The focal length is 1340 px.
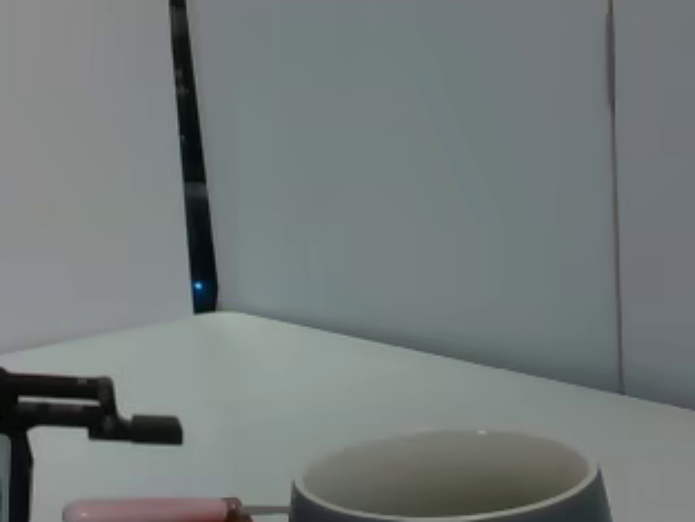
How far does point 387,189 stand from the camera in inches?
34.14

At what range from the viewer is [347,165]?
0.90 m

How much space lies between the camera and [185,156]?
1.03m

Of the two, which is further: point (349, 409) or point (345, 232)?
point (345, 232)

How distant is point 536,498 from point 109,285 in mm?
673

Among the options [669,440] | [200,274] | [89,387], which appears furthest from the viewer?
[200,274]

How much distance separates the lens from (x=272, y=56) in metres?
0.94

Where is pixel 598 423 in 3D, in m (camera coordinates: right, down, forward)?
(0.127, 0.082, 0.684)

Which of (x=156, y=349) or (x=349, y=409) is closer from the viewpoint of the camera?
(x=349, y=409)

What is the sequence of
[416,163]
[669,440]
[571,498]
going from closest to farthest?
1. [571,498]
2. [669,440]
3. [416,163]

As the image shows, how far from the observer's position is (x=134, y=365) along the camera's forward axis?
887mm

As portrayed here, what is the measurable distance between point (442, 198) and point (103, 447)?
0.862 ft

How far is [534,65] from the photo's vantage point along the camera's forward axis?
0.75m

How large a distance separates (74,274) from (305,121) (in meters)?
0.21

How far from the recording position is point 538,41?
74.1cm

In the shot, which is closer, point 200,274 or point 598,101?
point 598,101

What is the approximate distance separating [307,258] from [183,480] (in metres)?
0.34

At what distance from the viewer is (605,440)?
2.159ft

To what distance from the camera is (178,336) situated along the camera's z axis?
0.97 metres

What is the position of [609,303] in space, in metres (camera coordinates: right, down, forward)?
(0.141, 0.023, 0.733)

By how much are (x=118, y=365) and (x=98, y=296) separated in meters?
0.11

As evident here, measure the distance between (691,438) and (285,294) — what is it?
0.40 m

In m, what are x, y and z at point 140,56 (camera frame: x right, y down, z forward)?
(-0.151, -0.149, 0.985)
